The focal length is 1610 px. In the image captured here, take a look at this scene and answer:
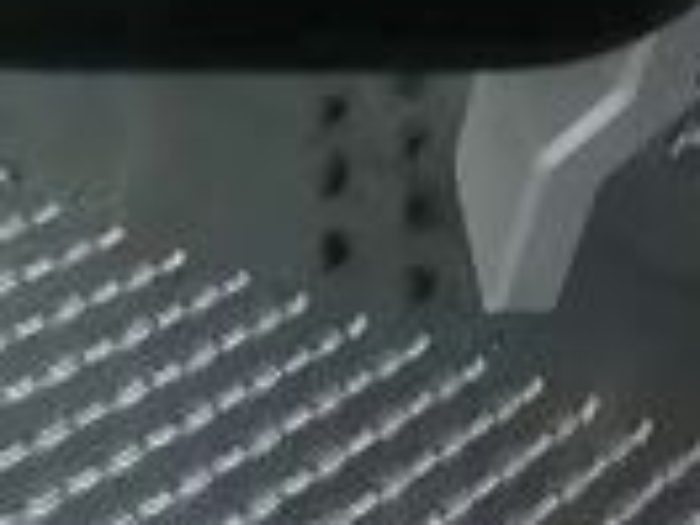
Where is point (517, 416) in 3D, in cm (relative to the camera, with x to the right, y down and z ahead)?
(4.8, 4.5, 49.0)

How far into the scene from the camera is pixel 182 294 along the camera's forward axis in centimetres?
44.7

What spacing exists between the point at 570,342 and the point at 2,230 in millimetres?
190

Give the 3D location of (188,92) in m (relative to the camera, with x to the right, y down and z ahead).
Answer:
(-0.050, -0.053, 0.498)

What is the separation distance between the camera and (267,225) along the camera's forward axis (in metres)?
0.482

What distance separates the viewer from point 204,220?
470 millimetres

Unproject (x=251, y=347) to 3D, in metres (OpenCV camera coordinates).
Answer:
(-0.027, 0.024, 0.449)

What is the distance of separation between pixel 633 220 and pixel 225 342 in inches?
7.45

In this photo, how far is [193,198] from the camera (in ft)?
1.550

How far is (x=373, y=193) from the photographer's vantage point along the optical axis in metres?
0.516

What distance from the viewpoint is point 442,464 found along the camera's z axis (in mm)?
463

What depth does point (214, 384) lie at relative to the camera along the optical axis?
43.4 centimetres

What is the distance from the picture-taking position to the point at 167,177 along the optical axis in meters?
0.471

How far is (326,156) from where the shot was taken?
20.27 inches
